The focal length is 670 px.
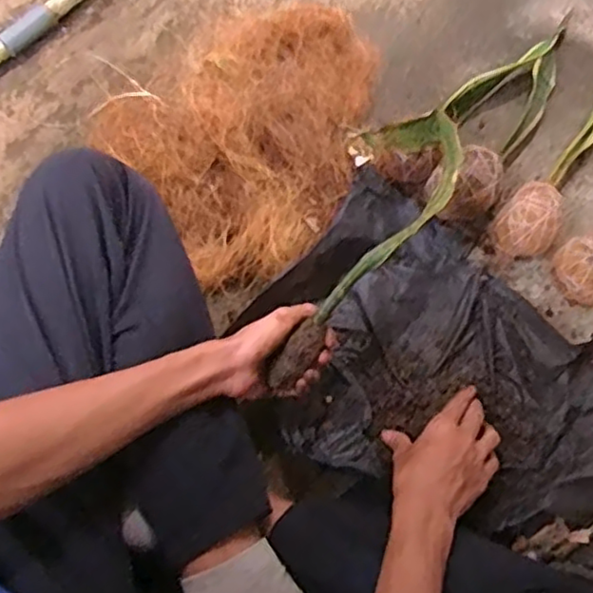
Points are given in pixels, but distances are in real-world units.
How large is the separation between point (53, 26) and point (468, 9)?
0.525 metres

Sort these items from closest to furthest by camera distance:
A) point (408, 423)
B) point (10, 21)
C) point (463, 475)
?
point (463, 475)
point (408, 423)
point (10, 21)

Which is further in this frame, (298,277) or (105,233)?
(298,277)

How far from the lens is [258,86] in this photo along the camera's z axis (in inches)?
29.23

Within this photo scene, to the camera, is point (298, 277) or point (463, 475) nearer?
point (463, 475)

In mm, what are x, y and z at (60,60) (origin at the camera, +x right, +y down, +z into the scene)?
(-291, -292, 832)

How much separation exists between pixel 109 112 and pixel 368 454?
0.479m

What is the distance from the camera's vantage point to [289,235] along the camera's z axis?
2.351ft

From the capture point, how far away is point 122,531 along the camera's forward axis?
0.581 meters

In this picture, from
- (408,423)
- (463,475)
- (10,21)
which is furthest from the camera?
(10,21)

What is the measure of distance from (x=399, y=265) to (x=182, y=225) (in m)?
0.244

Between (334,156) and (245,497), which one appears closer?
(245,497)

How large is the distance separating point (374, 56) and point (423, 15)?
0.339 feet

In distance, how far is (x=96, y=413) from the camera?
0.505 meters

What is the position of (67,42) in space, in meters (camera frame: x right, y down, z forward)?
(-0.285, -0.318, 0.842)

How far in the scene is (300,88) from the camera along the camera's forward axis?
0.747 meters

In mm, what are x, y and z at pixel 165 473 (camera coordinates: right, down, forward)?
(-116, 157, 601)

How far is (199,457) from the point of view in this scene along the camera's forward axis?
60.7 centimetres

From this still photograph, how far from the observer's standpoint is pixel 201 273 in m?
0.724

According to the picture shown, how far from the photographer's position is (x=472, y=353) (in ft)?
2.342

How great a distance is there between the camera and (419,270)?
2.423ft

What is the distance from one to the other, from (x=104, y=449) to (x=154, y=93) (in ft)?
1.530

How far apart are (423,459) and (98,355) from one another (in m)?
0.299
